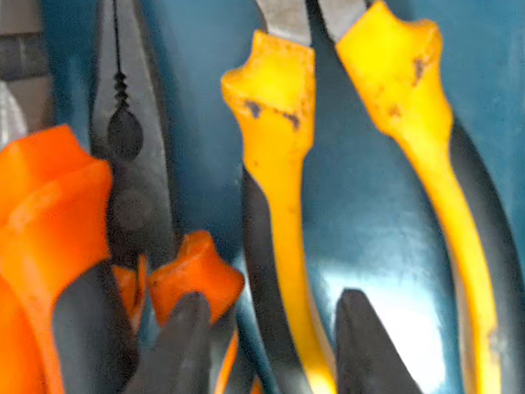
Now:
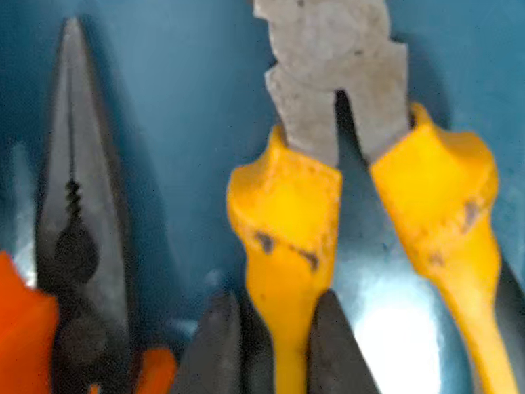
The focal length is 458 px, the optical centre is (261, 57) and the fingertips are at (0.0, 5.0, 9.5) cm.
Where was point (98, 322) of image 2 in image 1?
[144, 193]
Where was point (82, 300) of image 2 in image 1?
[130, 175]
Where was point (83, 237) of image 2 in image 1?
[129, 120]
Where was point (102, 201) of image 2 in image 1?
[144, 90]
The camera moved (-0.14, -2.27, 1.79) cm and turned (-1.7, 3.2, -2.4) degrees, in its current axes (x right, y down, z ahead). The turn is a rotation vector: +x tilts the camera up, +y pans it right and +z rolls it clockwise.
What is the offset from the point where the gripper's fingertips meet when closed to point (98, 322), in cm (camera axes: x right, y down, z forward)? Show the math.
Same point in image 1: (144, 193)
Lens distortion: small
Without the rotation = (144, 193) rotated by (1.7, -3.2, 2.4) degrees = (112, 175)
Disparity in y = 175 - 322 = -147 px
Pixels from centre = 175 - 57 = 118 px
Depth = (focal length × move down - pixels from centre × move ahead) / disparity = (458 × (-2.27) - 118 × 1.79) / (-147) = (-1039.66 - 211.22) / (-147) = -1250.88 / (-147) = 8.5 cm
Right of the camera ≈ -3.0 cm
Down from the camera ≈ 4.6 cm
Offset = (right, down, depth) - fingertips = (-3.0, 4.6, 8.5) - (0.0, 5.0, 9.5) = (-3.0, -0.4, -1.0) cm
Between the fingers? maybe
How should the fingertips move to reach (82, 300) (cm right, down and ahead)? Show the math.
Same point in image 1: (130, 175)
Lens distortion: small
Without the rotation = (130, 175) rotated by (1.7, -3.2, 2.4) degrees = (98, 156)
Disparity in y = 156 - 300 = -144 px
Pixels from centre = 156 - 57 = 99 px
Depth = (focal length × move down - pixels from centre × move ahead) / disparity = (458 × (-2.27) - 99 × 1.79) / (-144) = (-1039.66 - 177.21) / (-144) = -1216.87 / (-144) = 8.5 cm
Right of the camera ≈ -3.3 cm
Down from the camera ≈ 4.2 cm
Offset = (right, down, depth) - fingertips = (-3.3, 4.2, 8.5) - (0.0, 5.0, 9.5) = (-3.3, -0.8, -1.0) cm
Between the fingers? maybe
